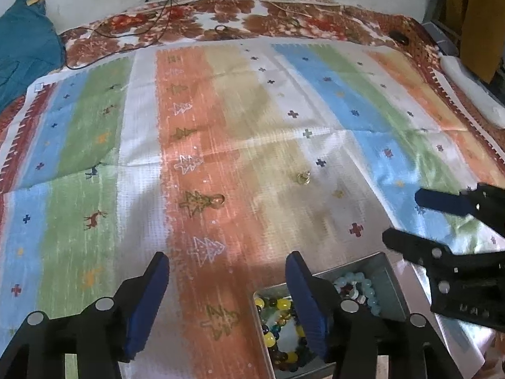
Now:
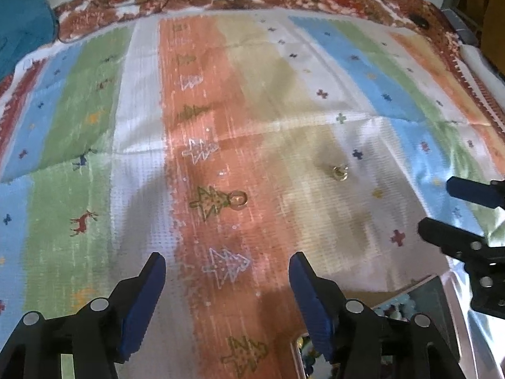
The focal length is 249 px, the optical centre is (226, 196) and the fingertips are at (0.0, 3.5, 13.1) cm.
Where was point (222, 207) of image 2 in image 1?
[204, 206]
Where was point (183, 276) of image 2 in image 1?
[172, 257]
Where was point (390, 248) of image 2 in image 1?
[348, 238]
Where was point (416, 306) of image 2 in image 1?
[372, 285]
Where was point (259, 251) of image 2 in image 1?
[233, 239]
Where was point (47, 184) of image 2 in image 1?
[63, 190]
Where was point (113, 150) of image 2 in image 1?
[119, 163]
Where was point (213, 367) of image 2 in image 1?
[194, 329]
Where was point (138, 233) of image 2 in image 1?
[138, 226]
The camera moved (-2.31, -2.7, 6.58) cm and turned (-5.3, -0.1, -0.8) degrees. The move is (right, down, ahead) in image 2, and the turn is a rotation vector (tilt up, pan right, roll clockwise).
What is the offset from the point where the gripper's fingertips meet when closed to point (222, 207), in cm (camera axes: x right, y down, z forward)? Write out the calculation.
In image 1: (204, 206)
Lens distortion: small
With the camera's turn undone = (204, 206) rotated by (5.3, 0.1, 0.8) degrees = (204, 183)
Parallax in y = 183 - 207 = -24 px
Pixels from centre = 183 - 196 = -13 px
Depth = (focal length * move down - pixels from centre * move ahead) / parallax = (249 * (-2.7) - (-13) * 6.58) / (-24) = (-672.3 - (-85.54)) / (-24) = -586.76 / (-24) = 24.4 cm
Right of the camera = (x - centre x) * depth / focal length = (222 - 226) * 24.4 / 249 = -0.4 cm
Down from the camera = (y - centre y) * depth / focal length = (207 - 196) * 24.4 / 249 = 1.1 cm
Offset = (right, down, depth) - fingertips = (-0.4, 1.1, 24.4) - (0.0, 3.5, 13.1) = (-0.4, -2.4, 11.3) cm
Between the fingers? no
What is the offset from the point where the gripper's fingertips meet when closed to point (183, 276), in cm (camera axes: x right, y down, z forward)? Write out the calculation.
In image 1: (172, 257)
Lens distortion: small
With the camera's turn undone = (172, 257) rotated by (5.3, 0.1, 0.8) degrees = (173, 232)
Parallax in y = 232 - 276 = -44 px
Pixels from centre = 232 - 196 = 36 px
Depth = (focal length * move down - pixels from centre * move ahead) / parallax = (249 * (-2.7) - 36 * 6.58) / (-44) = (-672.3 - 236.88) / (-44) = -909.18 / (-44) = 20.7 cm
Right of the camera ~ -3.7 cm
Down from the camera ~ 7.0 cm
Offset = (right, down, depth) - fingertips = (-3.7, 7.0, 20.7) - (0.0, 3.5, 13.1) = (-3.7, 3.5, 7.6) cm
Between the fingers? no
